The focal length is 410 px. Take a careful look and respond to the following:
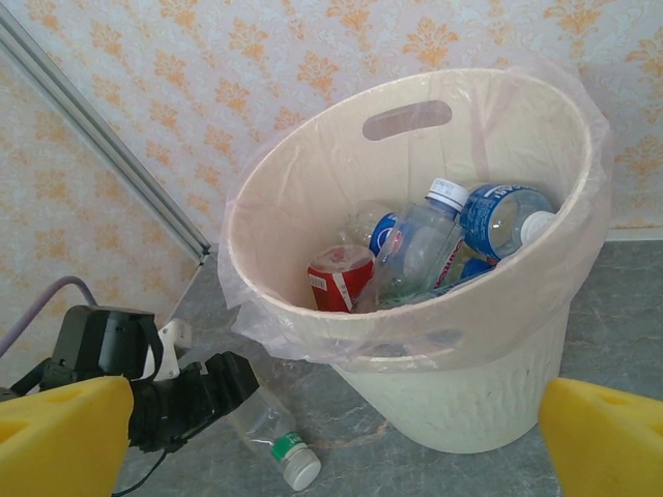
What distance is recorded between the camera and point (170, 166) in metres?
0.738

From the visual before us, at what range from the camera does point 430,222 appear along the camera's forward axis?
0.325 m

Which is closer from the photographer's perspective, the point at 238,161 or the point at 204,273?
the point at 238,161

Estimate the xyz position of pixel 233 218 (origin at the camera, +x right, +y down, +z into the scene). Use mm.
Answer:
(-81, -21, 322)

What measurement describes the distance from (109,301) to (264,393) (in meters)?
0.393

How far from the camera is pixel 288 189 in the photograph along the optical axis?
0.394 metres

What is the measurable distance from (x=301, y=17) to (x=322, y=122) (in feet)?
0.525

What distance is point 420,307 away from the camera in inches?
8.02

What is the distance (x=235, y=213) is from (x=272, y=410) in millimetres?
274

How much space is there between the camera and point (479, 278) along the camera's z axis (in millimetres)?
200

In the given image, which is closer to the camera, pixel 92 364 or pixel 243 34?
pixel 92 364

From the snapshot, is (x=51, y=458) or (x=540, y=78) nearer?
(x=51, y=458)

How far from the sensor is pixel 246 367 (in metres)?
0.460

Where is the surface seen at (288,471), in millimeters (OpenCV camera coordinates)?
(-53, 253, 449)

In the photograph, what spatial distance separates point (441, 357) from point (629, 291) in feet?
1.184

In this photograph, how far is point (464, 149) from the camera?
15.77 inches

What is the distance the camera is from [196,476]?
51.6 cm

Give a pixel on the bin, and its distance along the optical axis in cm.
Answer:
(466, 383), 27.9 cm
